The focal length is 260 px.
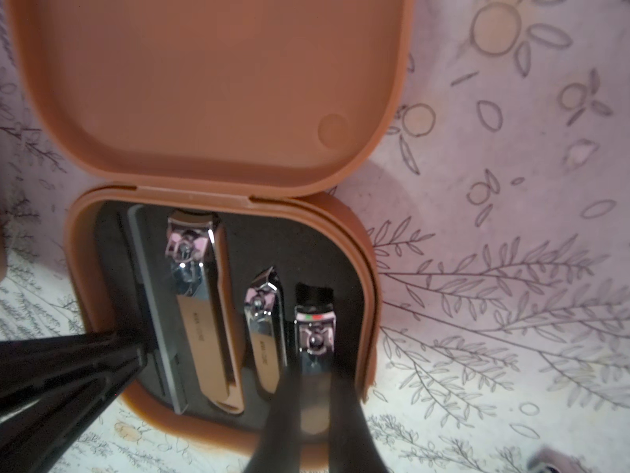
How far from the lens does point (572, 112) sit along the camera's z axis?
0.066 metres

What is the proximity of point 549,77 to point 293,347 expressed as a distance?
0.104 m

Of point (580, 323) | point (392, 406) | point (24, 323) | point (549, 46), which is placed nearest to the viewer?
point (549, 46)

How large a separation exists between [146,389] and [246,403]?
0.047 metres

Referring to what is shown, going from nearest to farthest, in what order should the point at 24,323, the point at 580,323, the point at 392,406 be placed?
the point at 580,323 → the point at 392,406 → the point at 24,323

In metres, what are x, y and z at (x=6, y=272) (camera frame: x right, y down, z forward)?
(-0.156, 0.017, 0.133)

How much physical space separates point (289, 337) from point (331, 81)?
0.078 m

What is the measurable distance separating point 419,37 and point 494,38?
0.017 metres

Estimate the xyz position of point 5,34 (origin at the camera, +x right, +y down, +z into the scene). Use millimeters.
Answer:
(-104, -63, 87)

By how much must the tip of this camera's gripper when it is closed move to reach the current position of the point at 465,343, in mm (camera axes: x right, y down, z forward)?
(54, -14, 0)

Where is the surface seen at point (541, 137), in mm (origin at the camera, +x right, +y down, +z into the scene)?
(59, -24, 69)

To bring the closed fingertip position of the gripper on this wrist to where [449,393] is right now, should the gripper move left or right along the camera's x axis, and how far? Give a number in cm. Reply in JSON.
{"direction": "right", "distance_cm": 5.3}

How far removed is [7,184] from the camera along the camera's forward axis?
0.113 meters

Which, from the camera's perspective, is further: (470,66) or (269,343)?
(269,343)

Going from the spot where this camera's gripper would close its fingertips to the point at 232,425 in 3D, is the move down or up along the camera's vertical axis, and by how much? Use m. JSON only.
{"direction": "down", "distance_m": 0.030}

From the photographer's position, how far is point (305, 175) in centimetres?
7.1

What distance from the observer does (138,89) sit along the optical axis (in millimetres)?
74

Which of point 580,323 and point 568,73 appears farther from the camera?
point 580,323

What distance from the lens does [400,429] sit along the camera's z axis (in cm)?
11.8

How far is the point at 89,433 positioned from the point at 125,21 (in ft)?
0.757

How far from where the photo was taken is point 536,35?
2.45 inches

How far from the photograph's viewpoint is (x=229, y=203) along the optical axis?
0.072m

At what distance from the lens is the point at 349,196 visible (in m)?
0.085

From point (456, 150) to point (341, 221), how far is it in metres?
0.037

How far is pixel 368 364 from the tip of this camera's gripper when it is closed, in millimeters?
23

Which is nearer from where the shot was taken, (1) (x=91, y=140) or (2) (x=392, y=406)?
(1) (x=91, y=140)

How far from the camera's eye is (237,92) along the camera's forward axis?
0.070 meters
